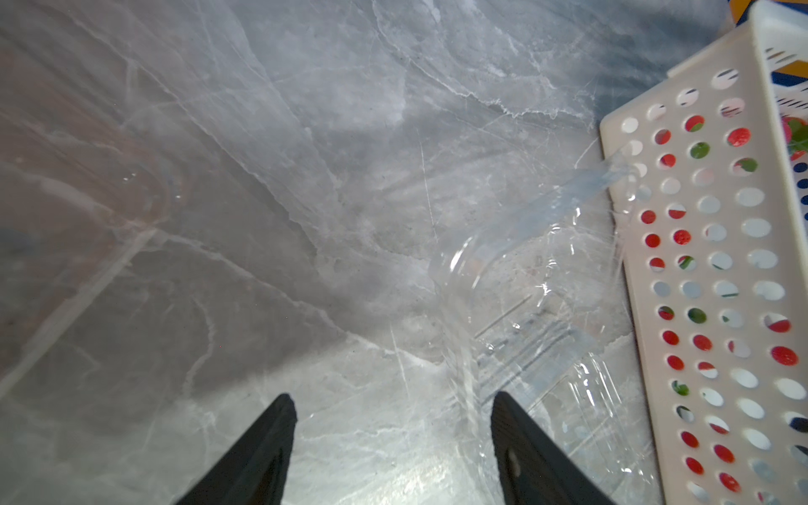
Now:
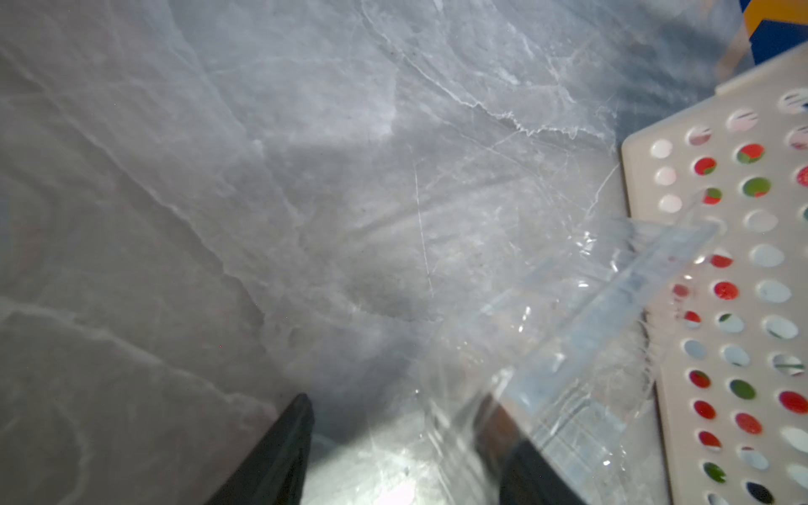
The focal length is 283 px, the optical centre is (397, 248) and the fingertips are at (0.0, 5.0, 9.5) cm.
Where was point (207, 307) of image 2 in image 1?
[279, 242]
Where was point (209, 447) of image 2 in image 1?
[285, 335]
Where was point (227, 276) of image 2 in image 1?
[291, 222]
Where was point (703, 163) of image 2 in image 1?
[661, 134]
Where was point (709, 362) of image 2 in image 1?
[672, 297]
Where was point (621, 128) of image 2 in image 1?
[600, 109]
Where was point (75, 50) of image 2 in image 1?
[192, 72]
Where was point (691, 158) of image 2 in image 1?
[652, 131]
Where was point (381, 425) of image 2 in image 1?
[400, 332]
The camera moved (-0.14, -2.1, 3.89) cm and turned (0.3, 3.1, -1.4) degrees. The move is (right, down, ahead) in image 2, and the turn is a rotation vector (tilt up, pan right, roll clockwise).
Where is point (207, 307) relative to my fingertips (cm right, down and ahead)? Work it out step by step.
Match in image 1: (279, 242)
Lens distortion: small
Without the rotation = (279, 242) rotated by (-0.3, -3.1, 1.4) degrees = (261, 240)
Shift in y = 240 - 307 = -67 px
Pixels from centre = 240 - 248 = -8 px
Depth = (focal length * move down - pixels from centre * move ahead) / shift = (283 * (-2.1) - (-8) * 3.89) / (-67) = (-594.3 - (-31.12)) / (-67) = -563.18 / (-67) = 8.4 cm
Right of the camera: about -5.6 cm
Down from the camera: about 1.6 cm
Offset = (right, down, depth) - fingertips = (-5.6, 1.6, 8.4) - (0.0, 5.0, 9.5) = (-5.6, -3.4, -1.1) cm
Between the fingers? no
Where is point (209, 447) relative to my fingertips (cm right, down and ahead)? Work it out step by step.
Match in image 1: (285, 335)
Lens distortion: small
Without the rotation = (285, 335) rotated by (-0.3, -3.1, 1.4) degrees = (264, 336)
Shift in y = 336 - 447 = -111 px
Pixels from centre = 336 - 248 = 88 px
Depth = (focal length * move down - pixels from centre * move ahead) / shift = (283 * (-2.1) - 88 * 3.89) / (-111) = (-594.3 - 342.32) / (-111) = -936.62 / (-111) = 8.4 cm
Right of the camera: about -5.6 cm
Down from the camera: about 5.6 cm
Offset = (right, down, depth) - fingertips = (-5.6, 5.6, 8.4) - (0.0, 5.0, 9.5) = (-5.6, 0.6, -1.1) cm
Between the fingers? no
